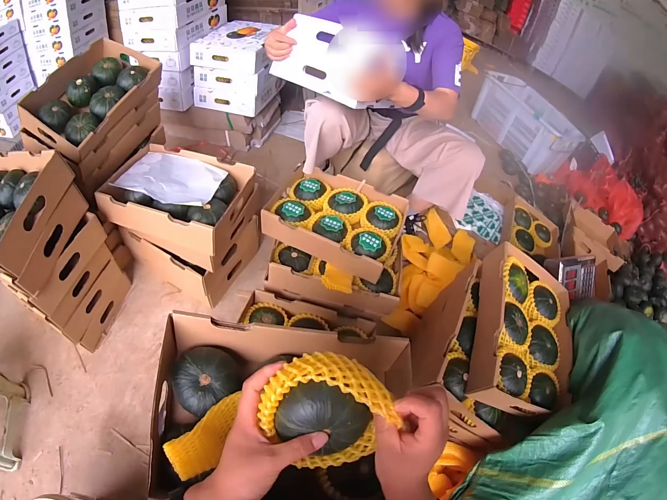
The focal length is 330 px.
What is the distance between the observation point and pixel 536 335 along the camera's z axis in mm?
620

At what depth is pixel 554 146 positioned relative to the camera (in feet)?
4.758

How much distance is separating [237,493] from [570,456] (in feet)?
1.824

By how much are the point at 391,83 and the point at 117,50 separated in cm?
76.5

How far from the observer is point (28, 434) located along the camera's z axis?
0.495 meters

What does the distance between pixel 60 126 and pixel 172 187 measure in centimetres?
33.8

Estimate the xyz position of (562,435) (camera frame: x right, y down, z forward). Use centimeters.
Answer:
(41.6, 31.5, 41.7)

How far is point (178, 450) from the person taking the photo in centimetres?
28.3

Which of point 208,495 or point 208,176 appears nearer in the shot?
point 208,495

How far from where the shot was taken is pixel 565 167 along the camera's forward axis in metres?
1.672

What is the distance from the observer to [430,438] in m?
0.244

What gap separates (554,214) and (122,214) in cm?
174.0

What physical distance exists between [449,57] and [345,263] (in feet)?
2.053

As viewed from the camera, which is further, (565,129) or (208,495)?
(565,129)

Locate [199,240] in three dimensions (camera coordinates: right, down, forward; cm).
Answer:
(-28.6, -2.3, 67.5)

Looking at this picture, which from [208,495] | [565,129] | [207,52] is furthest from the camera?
[565,129]

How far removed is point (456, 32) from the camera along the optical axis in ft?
2.386

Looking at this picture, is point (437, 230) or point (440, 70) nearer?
point (440, 70)

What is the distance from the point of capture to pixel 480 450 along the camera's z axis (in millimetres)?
595

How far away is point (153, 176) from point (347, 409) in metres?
0.733

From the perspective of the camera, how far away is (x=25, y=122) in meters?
0.511

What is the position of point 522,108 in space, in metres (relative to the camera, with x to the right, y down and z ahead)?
(1.075, -0.810, 1.537)

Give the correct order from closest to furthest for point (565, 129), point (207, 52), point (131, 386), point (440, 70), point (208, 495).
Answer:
point (208, 495) → point (131, 386) → point (440, 70) → point (207, 52) → point (565, 129)
